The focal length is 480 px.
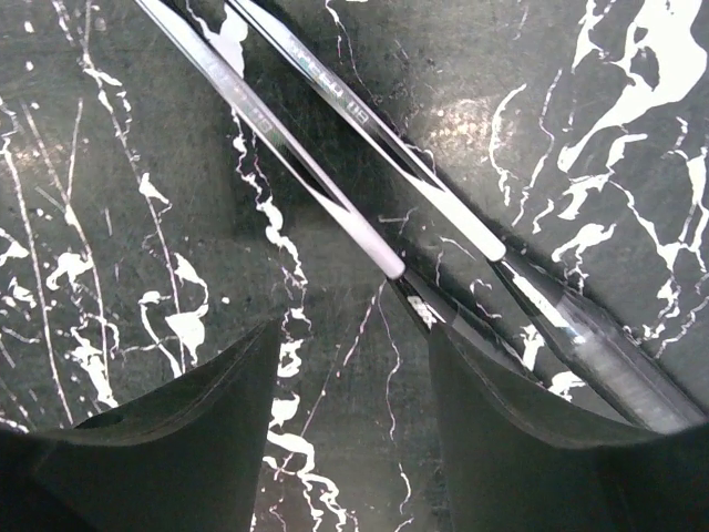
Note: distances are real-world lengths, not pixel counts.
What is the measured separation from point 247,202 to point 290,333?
0.201 feet

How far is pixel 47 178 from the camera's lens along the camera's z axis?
0.15 m

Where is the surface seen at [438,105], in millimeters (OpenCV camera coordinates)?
(25, -49, 146)

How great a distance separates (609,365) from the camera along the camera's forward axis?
17.9 centimetres

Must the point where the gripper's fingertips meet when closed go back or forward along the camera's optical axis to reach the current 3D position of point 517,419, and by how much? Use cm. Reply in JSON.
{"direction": "back", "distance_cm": 7.4}

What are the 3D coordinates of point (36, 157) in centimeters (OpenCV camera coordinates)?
(-10.1, -3.4, 15.1)

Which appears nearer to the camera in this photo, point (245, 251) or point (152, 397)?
point (152, 397)

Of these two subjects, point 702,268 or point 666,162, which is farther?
point 702,268

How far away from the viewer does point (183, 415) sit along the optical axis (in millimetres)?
77

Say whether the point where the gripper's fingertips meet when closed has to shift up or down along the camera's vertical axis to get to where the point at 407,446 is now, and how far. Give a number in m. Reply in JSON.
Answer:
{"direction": "down", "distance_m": 0.072}

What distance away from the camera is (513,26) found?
0.13m

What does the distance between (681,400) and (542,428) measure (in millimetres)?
184

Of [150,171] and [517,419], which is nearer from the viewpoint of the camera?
[517,419]

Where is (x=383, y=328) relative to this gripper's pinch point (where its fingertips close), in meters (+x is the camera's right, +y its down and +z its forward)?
(0.012, 0.004, 0.049)

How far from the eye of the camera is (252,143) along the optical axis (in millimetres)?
151

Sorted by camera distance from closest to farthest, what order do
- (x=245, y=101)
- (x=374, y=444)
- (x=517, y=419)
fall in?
1. (x=517, y=419)
2. (x=245, y=101)
3. (x=374, y=444)

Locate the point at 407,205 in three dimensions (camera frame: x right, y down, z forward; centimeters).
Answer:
(1.8, -2.1, 16.5)

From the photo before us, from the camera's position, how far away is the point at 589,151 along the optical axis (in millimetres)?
156

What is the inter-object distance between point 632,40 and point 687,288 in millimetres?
107

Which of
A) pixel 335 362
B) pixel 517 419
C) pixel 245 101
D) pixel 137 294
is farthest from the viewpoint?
pixel 335 362

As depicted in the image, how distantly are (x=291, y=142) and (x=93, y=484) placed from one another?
0.381 feet

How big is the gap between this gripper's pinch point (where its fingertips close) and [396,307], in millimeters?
46

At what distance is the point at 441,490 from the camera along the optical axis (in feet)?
0.89

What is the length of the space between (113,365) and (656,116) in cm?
22.5

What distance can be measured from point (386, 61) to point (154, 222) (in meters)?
0.09

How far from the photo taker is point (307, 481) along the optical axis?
0.860 ft

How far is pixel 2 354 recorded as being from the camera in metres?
0.20
